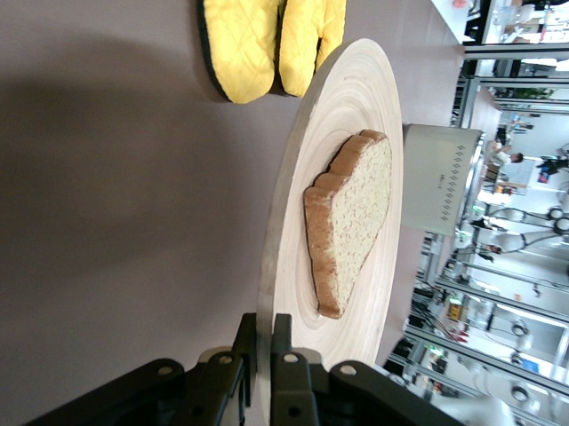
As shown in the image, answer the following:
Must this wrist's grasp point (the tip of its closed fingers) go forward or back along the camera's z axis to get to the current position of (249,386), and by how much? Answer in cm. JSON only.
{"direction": "back", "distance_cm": 3.2}

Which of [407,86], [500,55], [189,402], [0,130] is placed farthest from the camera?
[500,55]

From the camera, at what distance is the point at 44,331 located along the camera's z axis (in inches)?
9.36

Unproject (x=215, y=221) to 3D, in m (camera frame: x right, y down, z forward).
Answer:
(-0.074, 0.005, 0.357)

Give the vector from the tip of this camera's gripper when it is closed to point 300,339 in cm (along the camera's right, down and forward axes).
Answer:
(2.0, 2.3, 7.5)

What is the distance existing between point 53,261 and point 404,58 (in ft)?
2.463

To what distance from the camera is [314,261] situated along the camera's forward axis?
24.7 centimetres

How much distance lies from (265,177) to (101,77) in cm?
21.3

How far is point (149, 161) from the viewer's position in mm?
278

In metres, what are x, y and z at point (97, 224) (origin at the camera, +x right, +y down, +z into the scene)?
(-0.140, 0.006, 0.253)

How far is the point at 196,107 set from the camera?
0.999 feet

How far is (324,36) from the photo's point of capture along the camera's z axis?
0.414m

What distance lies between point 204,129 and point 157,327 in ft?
0.630

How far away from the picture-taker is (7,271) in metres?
0.211

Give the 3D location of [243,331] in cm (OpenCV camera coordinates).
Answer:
(-1.8, 4.7, 14.2)

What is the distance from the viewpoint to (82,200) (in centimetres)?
23.9

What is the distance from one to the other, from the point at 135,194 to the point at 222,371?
0.202 meters

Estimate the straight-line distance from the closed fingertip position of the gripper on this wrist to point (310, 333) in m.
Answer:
0.098

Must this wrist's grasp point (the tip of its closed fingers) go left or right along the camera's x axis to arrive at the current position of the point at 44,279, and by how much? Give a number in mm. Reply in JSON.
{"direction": "left", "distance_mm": 153}

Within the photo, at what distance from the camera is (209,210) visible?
1.137 ft

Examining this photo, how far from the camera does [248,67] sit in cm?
32.0

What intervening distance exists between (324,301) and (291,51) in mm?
247

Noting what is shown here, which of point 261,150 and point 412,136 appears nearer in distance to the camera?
point 261,150

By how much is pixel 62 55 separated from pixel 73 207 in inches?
3.80

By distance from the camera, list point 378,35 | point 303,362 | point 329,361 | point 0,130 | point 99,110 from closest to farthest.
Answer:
point 303,362
point 0,130
point 99,110
point 329,361
point 378,35

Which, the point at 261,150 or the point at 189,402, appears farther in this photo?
the point at 261,150

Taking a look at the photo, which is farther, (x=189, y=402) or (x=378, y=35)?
(x=378, y=35)
